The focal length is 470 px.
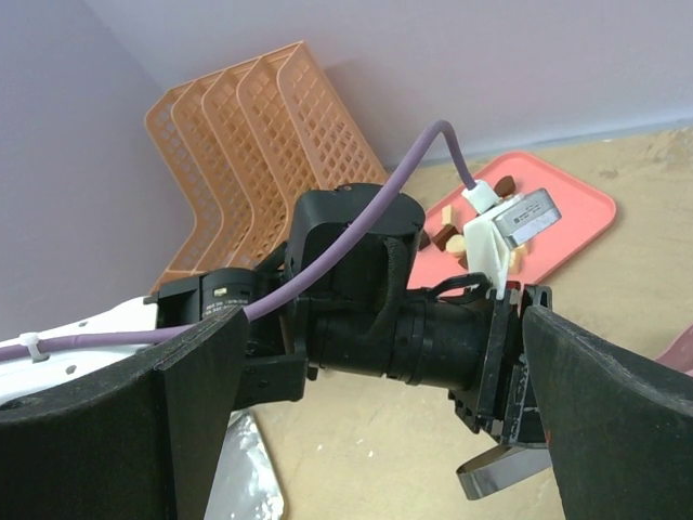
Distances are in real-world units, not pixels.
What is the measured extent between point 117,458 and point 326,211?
178 mm

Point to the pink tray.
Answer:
[566, 209]

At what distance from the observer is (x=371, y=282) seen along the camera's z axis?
0.263 meters

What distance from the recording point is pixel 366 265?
0.256 m

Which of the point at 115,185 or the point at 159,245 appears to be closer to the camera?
the point at 115,185

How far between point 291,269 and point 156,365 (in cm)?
17.9

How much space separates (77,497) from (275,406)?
1.920 ft

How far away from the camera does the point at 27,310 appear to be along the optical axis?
745mm

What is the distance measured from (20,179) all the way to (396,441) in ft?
2.195

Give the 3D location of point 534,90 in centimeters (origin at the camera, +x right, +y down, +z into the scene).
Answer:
(26.3, -23.7, 63.7)

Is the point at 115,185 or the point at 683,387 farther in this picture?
the point at 115,185

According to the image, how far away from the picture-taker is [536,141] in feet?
2.263

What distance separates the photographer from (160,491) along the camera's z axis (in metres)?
0.097

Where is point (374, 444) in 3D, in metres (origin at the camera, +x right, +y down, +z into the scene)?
(0.031, 0.206, 0.520)

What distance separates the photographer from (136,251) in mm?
881

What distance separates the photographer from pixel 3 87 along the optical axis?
73.0 centimetres

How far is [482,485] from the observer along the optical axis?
0.971 ft

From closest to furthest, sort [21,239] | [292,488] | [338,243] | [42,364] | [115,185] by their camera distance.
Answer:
1. [338,243]
2. [42,364]
3. [292,488]
4. [21,239]
5. [115,185]
